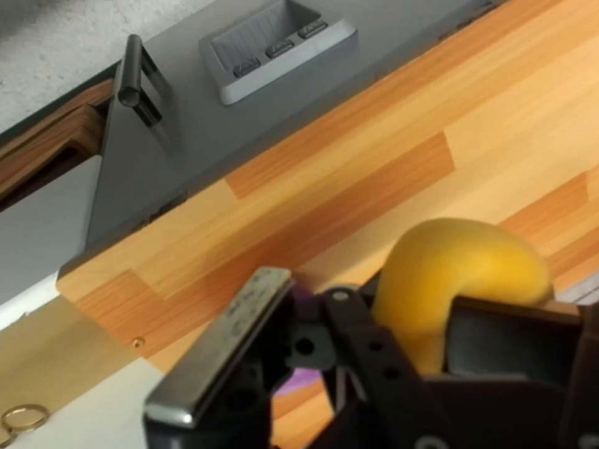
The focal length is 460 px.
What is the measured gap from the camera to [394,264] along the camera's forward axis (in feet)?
0.444

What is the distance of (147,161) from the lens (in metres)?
0.318

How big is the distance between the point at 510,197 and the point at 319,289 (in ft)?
0.466

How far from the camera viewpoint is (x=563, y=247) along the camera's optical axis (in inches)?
13.55

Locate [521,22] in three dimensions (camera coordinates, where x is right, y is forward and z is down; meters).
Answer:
(0.118, 0.237, -0.107)

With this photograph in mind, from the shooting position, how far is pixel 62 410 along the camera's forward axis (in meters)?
0.413

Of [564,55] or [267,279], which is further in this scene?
[564,55]

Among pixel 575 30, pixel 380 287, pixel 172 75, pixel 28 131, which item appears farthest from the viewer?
pixel 28 131

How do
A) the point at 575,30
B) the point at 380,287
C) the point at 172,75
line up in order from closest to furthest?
the point at 380,287 → the point at 575,30 → the point at 172,75

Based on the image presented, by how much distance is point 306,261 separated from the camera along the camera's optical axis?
0.283 m

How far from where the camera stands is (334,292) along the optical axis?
127 mm

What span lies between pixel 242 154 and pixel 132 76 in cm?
17.8

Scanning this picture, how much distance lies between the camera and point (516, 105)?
26.3 centimetres

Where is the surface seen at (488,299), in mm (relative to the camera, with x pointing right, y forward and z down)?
(52, 123, 20)

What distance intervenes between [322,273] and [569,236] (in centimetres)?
19.7

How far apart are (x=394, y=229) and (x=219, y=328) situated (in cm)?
19.7

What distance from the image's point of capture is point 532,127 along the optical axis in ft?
0.900

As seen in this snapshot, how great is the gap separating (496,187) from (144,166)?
234 mm

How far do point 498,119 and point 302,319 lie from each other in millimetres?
209

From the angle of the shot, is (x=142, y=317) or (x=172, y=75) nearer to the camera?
(x=142, y=317)

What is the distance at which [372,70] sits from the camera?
260 mm

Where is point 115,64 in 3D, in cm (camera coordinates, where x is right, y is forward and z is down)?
(-26.7, 68.4, -23.4)

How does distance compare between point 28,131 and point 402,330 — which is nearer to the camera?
point 402,330
